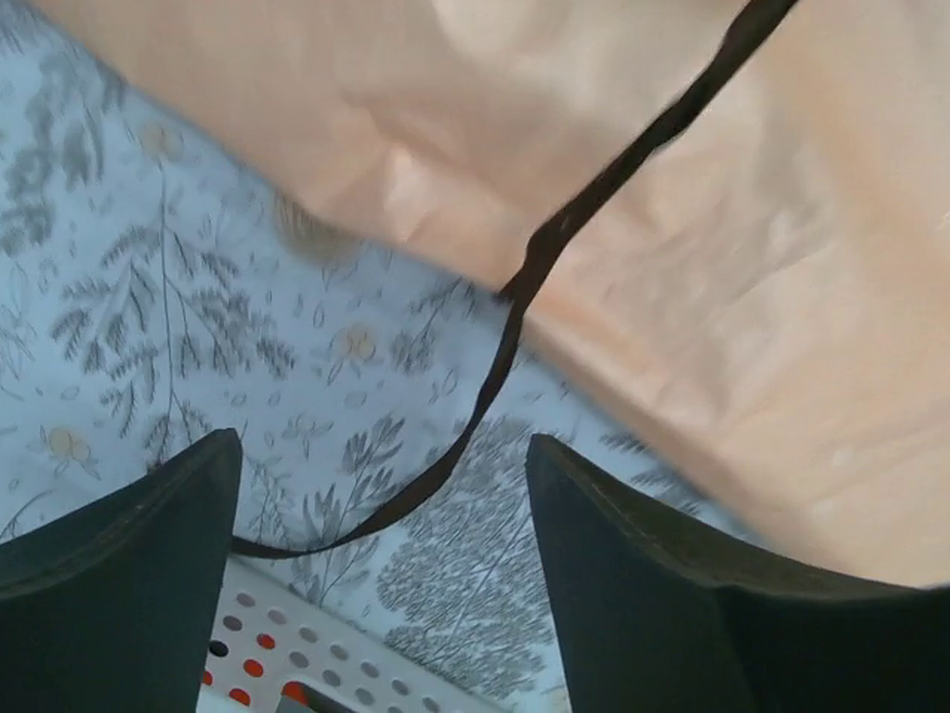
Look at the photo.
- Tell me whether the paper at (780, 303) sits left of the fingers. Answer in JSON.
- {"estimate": false}
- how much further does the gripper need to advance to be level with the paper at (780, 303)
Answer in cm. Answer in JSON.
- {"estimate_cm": 4.5}
